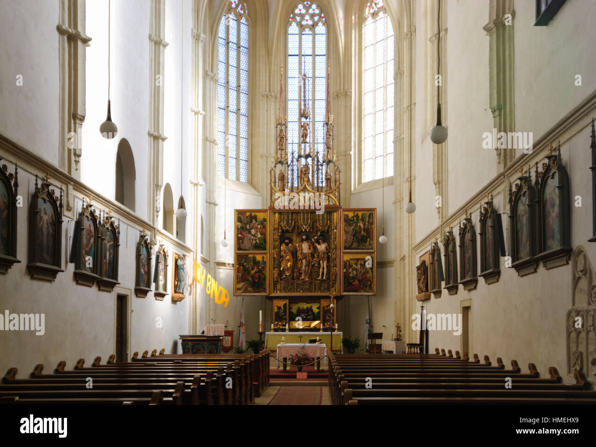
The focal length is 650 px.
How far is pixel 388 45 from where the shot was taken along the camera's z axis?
103 feet

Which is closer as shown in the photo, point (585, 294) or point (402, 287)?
point (585, 294)

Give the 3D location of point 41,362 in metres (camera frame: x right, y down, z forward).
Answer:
(-4.48, 2.42, 11.28)

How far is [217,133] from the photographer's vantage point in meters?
30.2

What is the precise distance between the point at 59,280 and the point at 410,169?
55.2 feet

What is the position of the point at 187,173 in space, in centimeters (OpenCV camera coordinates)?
(-428, -194, 2501)

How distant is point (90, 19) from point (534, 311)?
11252 mm

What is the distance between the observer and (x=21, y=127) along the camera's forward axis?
10729 mm

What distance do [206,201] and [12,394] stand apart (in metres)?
20.5

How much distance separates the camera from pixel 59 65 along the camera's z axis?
41.2 feet

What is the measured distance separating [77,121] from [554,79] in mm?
8981

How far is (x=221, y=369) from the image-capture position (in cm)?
1102

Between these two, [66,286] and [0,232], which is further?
[66,286]

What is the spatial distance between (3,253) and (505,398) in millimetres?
7421

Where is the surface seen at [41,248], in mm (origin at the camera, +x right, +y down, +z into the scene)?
(-4463, 442, 11252)

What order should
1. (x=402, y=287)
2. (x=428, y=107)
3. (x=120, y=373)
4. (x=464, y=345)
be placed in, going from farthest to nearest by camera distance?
(x=402, y=287), (x=428, y=107), (x=464, y=345), (x=120, y=373)

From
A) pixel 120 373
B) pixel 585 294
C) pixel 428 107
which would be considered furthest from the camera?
pixel 428 107

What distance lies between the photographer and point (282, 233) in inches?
1133

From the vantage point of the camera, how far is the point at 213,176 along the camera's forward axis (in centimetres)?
2906

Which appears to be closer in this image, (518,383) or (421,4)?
(518,383)

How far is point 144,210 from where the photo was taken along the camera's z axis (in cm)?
1885

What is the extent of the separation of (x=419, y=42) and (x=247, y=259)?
11560 millimetres

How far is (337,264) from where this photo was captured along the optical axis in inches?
1108
